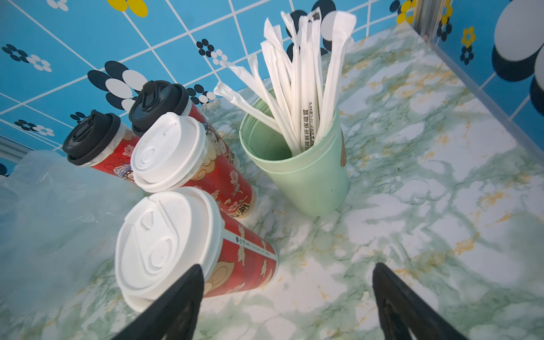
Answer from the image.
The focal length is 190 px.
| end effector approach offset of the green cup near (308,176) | 10.9 centimetres. |
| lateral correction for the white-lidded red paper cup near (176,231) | Left. |
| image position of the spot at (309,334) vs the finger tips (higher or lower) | Lower. |
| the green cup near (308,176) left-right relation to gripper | Right. |
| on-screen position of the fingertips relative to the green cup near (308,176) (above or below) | Below. |
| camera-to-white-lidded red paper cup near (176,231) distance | 13.6 centimetres. |
